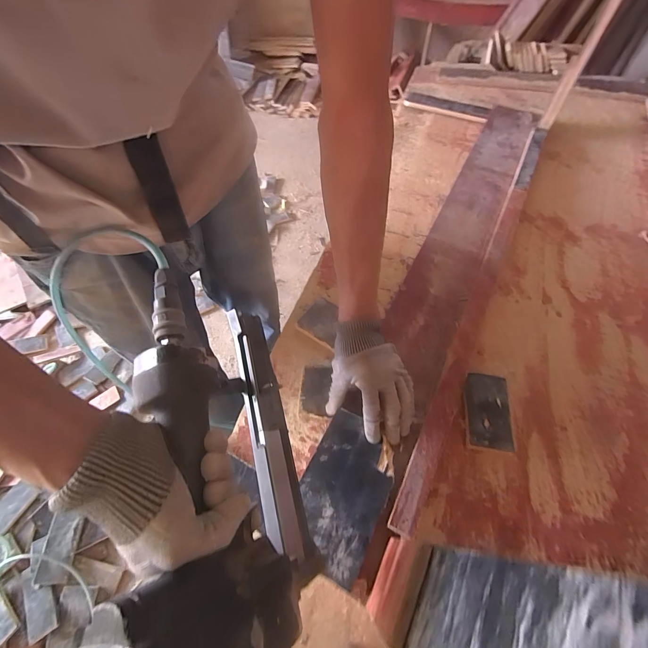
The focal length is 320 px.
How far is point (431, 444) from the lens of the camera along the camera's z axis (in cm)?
43.6

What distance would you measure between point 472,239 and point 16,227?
69.1 cm

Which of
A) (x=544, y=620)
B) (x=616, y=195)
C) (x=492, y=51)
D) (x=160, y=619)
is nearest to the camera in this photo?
(x=544, y=620)

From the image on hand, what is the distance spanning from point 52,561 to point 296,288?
1152mm

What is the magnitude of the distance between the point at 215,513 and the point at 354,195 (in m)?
0.321

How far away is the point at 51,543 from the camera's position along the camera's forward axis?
897mm

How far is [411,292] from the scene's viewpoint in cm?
58.3

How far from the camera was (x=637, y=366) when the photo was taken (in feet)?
1.687

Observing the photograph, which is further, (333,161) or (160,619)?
(333,161)

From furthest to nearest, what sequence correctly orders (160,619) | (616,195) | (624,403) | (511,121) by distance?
(511,121), (616,195), (624,403), (160,619)

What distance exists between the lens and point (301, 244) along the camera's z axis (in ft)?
5.077

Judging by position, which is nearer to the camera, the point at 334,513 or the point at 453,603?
the point at 453,603

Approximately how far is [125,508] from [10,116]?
23.8cm

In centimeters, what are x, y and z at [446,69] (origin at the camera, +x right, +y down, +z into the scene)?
(40.1, -83.5, 105.5)

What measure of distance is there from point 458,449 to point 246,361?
329 mm

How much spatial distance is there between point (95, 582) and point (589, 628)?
1.196m

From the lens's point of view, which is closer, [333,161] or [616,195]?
[333,161]

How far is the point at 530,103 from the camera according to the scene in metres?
0.933

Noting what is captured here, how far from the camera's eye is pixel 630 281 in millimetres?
598

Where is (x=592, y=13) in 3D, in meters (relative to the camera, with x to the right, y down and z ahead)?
(0.910, -1.051, 1.089)

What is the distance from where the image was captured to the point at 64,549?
0.886m

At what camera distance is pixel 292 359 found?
0.550 meters

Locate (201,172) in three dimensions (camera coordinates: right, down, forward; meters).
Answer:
(-0.142, -0.175, 0.373)
